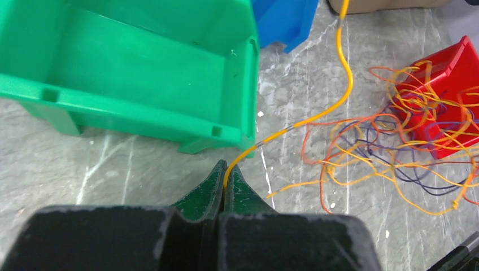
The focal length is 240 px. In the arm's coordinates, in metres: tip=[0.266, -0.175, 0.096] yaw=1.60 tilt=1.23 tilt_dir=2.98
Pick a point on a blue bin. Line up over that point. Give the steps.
Blue bin: pixel (284, 16)
Where the gripper would land: (188, 179)
Gap right in the picture ≈ 0.059 m
Gap up in the picture ≈ 0.148 m
Picture right, in the arm's axes = (cos(yaw), sin(yaw)) = (cos(1.60), sin(1.60)) = (-0.029, 1.000)
Picture up, in the arm's axes = (-sin(yaw), cos(yaw)) = (-1.000, -0.029)
Move = gap right * picture right + gap up * picture up = 0.059 * (-0.029, 1.000) + 0.148 * (-1.000, -0.029) = (-0.150, 0.055) m
Goal = tip + move = (0.266, -0.175) + (-0.150, 0.055) = (0.116, -0.120) m
Distance to move = sqrt((-0.150)^2 + 0.055^2) = 0.160 m
Lined up to begin with (within 0.02 m)? 0.160 >= 0.02, so no
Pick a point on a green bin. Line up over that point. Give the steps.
Green bin: pixel (138, 67)
Where the gripper would land: (188, 179)
Gap right in the picture ≈ -0.055 m
Gap up in the picture ≈ 0.095 m
Picture right, in the arm's axes = (cos(yaw), sin(yaw)) = (cos(1.60), sin(1.60)) = (-0.029, 1.000)
Picture up, in the arm's axes = (-sin(yaw), cos(yaw)) = (-1.000, -0.029)
Move = gap right * picture right + gap up * picture up = -0.055 * (-0.029, 1.000) + 0.095 * (-1.000, -0.029) = (-0.093, -0.058) m
Goal = tip + move = (0.266, -0.175) + (-0.093, -0.058) = (0.173, -0.233) m
Distance to move = sqrt((-0.093)^2 + (-0.058)^2) = 0.110 m
Lined up to begin with (within 0.02 m)? 0.110 >= 0.02, so no
